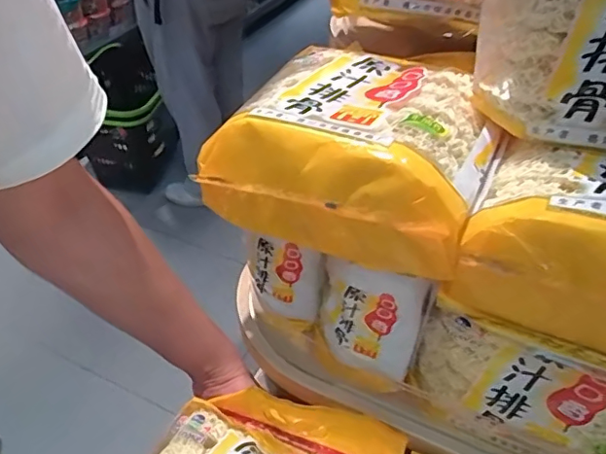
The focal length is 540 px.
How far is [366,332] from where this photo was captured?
1.483 ft

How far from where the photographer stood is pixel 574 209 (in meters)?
0.315

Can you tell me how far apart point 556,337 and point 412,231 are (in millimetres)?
121

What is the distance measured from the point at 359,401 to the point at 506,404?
0.129m

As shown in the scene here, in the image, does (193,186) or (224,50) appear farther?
(193,186)

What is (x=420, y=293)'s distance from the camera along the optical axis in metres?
0.420

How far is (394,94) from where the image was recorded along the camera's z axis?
1.318ft

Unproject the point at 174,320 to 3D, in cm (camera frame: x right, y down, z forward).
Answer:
(-12.9, 9.3, 53.0)

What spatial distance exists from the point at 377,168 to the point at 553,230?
0.105 meters

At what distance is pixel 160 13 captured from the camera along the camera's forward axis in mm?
1505

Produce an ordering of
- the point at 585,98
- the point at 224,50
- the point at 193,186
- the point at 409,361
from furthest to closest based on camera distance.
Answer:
the point at 193,186 > the point at 224,50 > the point at 409,361 > the point at 585,98

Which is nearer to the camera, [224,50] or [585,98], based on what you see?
[585,98]

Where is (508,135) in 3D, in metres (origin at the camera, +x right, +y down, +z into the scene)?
(0.143, -0.064, 0.389)

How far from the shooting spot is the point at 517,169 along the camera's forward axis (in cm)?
36.5

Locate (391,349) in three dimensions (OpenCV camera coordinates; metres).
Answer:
(0.077, 0.108, 0.480)

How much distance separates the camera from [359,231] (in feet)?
1.215

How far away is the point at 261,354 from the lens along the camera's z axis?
20.76 inches

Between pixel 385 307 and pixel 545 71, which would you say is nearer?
pixel 545 71

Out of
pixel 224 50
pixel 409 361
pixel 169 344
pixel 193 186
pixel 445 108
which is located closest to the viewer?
pixel 445 108

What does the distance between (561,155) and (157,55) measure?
4.849 ft

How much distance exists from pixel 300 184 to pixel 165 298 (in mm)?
226

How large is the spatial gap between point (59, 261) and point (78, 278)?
2.3 centimetres

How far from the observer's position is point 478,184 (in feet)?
1.228
